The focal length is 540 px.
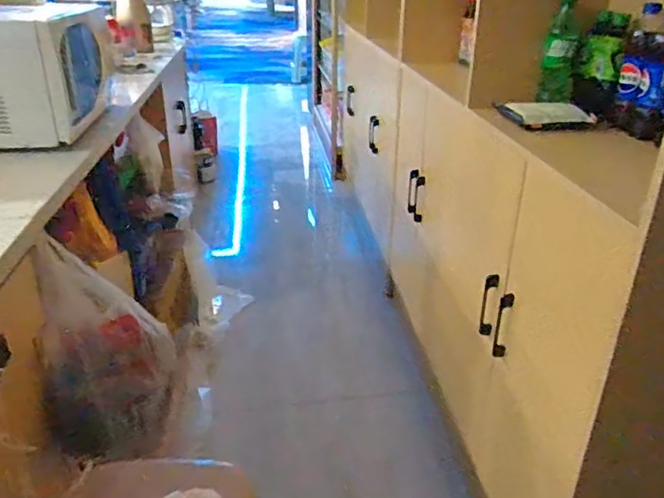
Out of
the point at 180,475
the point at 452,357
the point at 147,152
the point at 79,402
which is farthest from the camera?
the point at 147,152

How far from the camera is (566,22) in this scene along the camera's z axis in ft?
3.384

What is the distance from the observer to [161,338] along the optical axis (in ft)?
3.667

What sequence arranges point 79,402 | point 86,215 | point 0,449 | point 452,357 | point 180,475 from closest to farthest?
point 0,449 → point 180,475 → point 79,402 → point 86,215 → point 452,357

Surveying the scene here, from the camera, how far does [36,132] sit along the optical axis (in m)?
1.102

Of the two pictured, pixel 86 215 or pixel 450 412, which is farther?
pixel 450 412

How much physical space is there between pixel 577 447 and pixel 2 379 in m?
0.832

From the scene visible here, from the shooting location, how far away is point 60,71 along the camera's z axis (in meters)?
1.066

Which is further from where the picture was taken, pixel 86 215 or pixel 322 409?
pixel 322 409

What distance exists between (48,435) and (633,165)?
1.043 m

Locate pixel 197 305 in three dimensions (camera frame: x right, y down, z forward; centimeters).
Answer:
(-46.4, 19.2, 193.0)

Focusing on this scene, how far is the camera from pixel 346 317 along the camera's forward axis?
7.828 ft

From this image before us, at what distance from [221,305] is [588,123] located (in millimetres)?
1440

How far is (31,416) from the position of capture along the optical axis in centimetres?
81.1

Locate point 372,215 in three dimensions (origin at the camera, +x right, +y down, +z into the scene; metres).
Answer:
(0.185, -0.152, 2.391)

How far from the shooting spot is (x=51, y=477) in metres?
0.791

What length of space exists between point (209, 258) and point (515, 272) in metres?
1.366

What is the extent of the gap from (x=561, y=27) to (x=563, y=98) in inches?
5.91

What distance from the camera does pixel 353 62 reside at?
8.472ft

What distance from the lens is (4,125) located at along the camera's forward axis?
3.585ft

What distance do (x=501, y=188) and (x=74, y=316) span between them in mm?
829

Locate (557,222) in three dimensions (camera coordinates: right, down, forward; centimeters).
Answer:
(35.7, -4.3, 83.7)

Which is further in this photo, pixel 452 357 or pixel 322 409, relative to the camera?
pixel 322 409
